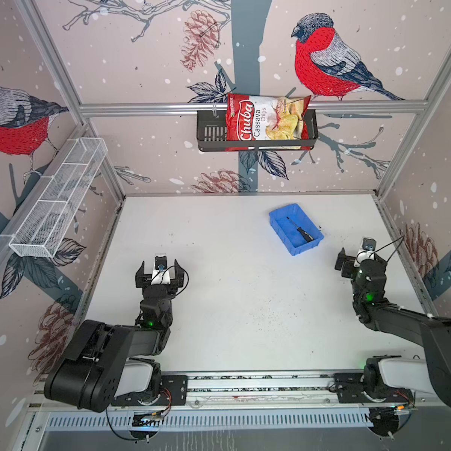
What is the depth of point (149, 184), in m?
1.23
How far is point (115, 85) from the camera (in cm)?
90.9
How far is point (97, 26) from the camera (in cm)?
78.2
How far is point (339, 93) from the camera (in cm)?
93.0
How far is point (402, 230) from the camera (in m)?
1.12
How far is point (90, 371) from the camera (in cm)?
43.1
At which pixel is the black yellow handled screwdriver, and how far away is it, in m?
(307, 238), 1.053 m
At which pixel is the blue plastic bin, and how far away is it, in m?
(285, 221), 1.126 m
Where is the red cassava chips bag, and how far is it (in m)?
(248, 117), 0.891 m
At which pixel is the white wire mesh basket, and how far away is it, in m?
(40, 235), 0.708 m
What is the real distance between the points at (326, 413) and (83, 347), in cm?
62.9
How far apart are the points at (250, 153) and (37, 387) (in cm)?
102.9
